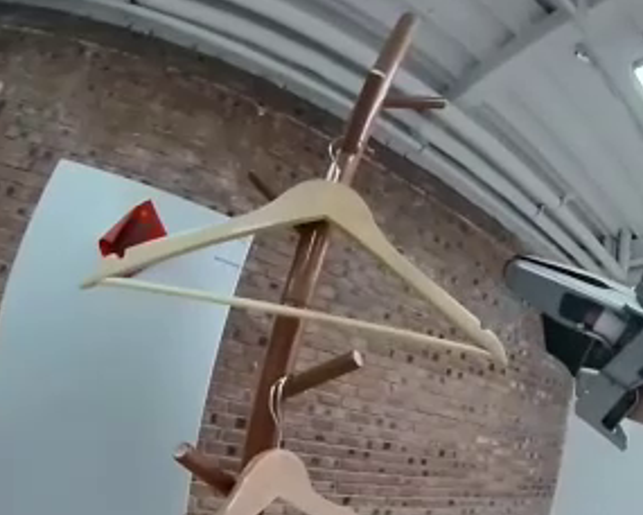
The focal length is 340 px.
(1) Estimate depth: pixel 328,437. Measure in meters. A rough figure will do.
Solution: 1.39 m
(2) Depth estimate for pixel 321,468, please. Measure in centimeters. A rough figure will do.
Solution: 134 cm
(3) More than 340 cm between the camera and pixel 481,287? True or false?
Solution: false
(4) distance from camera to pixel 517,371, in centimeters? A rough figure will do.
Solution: 190 cm
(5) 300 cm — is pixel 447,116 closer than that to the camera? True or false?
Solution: true
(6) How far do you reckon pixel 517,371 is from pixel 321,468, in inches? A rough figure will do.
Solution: 57 in
